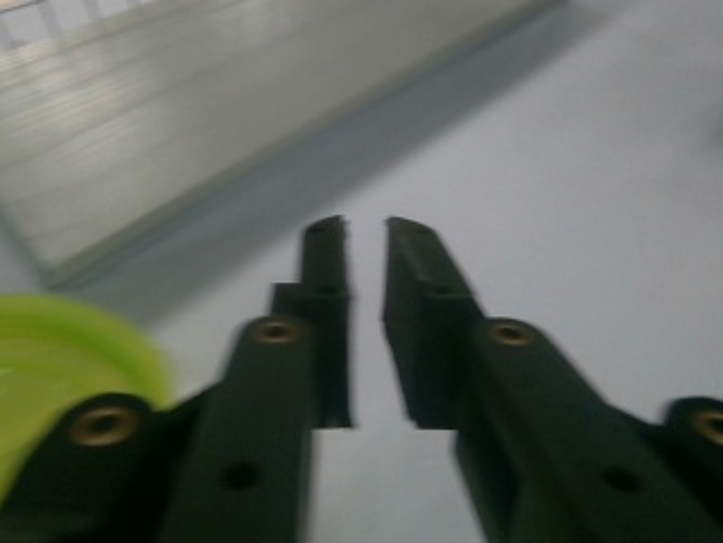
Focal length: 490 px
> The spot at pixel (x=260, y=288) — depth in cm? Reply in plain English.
About 20.0 centimeters from the camera.
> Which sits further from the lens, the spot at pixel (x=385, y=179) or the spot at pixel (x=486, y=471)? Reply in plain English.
The spot at pixel (x=385, y=179) is more distant.
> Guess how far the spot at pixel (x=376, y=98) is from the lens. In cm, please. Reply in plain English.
Around 27.0 centimeters.
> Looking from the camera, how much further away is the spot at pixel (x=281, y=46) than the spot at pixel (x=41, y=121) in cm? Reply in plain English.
It's 5.4 centimeters farther away.
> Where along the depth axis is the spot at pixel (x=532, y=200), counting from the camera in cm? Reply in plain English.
I'd estimate 24.6 centimeters.
